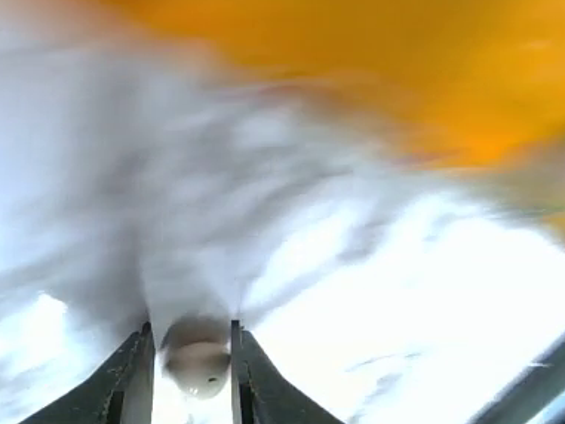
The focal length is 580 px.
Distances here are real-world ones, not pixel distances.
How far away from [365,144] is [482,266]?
0.058 m

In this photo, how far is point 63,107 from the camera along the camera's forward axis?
0.366ft

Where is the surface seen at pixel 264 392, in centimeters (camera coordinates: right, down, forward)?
(-0.3, 3.1, 9.9)

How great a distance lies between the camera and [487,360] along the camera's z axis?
0.195m

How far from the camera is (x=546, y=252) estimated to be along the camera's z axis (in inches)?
6.93

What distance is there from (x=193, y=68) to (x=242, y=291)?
0.192 ft

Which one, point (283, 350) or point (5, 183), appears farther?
point (283, 350)

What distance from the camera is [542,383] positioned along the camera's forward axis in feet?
0.695

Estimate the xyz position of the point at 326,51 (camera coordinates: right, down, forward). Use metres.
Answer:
(0.009, -0.032, 0.124)

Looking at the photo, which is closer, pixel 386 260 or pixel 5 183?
pixel 5 183

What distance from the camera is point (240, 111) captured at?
124 millimetres

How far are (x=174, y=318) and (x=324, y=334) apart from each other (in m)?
0.045

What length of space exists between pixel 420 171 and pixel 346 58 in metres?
0.036

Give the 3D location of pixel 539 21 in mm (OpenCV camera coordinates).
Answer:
(55, -41, 136)

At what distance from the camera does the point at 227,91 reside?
0.121 meters

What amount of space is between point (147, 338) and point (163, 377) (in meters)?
0.021

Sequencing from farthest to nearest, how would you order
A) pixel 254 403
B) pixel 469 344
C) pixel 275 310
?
pixel 469 344
pixel 275 310
pixel 254 403

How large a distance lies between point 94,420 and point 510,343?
0.150 meters

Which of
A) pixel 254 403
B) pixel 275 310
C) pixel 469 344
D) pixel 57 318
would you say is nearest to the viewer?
pixel 254 403

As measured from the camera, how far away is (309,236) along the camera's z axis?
0.146 meters

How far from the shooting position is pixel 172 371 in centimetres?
15.3

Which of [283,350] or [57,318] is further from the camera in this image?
[283,350]

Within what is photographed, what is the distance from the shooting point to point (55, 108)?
0.111 meters
